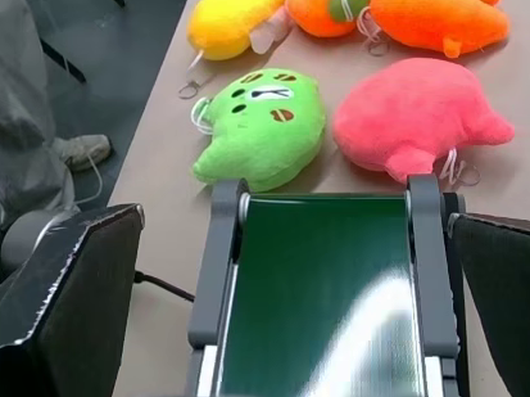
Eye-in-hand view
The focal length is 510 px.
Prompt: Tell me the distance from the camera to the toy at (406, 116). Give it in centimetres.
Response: 30.9

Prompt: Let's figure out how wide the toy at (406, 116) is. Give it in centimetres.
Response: 9.5

